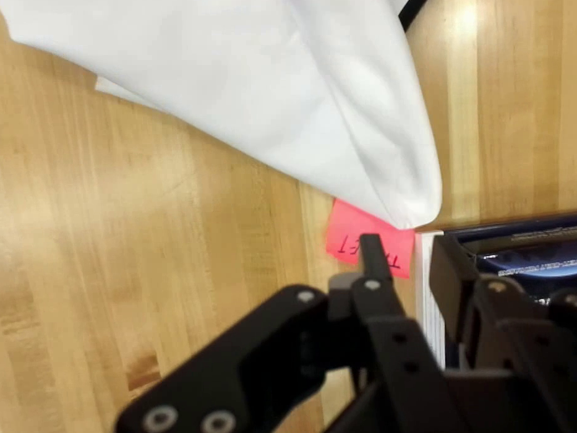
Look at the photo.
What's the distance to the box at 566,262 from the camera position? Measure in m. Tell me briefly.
The distance from the camera to the box at 566,262 is 0.337m.
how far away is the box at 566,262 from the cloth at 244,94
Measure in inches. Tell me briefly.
Measured point to point, the cloth at 244,94 and the box at 566,262 are 11.0in apart.
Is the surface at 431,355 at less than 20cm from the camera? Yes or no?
yes
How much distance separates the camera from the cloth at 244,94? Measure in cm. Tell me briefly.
In this image, the depth of the cloth at 244,94 is roughly 34.4cm.
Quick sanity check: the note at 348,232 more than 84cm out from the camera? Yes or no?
no
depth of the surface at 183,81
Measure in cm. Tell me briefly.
In this image, the depth of the surface at 183,81 is roughly 32.8cm.
